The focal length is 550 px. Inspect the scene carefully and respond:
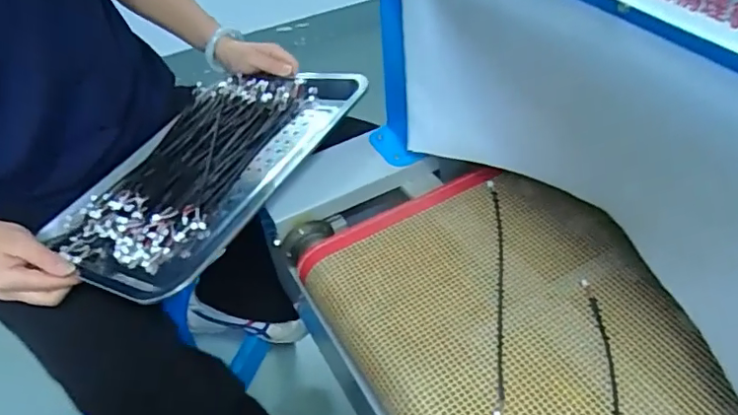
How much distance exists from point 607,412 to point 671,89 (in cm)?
25.3

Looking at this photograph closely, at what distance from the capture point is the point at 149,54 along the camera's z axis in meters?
0.90

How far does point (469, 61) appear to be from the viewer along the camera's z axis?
0.54m

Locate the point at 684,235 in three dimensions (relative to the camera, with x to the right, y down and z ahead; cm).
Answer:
(24.6, 2.2, 42.7)

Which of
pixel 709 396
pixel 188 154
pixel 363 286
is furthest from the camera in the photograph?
pixel 188 154

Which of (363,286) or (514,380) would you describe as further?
(363,286)

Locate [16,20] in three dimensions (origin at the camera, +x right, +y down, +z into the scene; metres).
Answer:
(-0.416, -0.221, 0.655)

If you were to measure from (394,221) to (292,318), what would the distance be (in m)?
0.47

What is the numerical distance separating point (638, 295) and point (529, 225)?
0.13 m

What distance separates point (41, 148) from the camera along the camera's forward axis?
0.69m

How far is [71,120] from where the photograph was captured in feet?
2.34

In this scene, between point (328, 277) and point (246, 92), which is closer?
point (328, 277)

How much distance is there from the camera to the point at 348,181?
63.3 cm

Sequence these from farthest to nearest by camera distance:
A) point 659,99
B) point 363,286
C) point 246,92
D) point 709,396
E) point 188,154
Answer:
point 246,92 > point 188,154 > point 363,286 > point 709,396 > point 659,99

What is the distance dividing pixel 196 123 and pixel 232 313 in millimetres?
374

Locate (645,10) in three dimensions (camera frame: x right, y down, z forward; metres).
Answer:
(0.155, -0.111, 0.312)

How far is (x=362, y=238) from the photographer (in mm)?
581

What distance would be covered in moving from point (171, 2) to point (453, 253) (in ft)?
2.19

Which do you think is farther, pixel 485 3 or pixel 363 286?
pixel 363 286

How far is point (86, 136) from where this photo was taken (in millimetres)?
721

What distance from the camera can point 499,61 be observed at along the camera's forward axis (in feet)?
1.65

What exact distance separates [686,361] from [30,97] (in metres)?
0.77

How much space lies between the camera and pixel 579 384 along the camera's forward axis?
0.45m
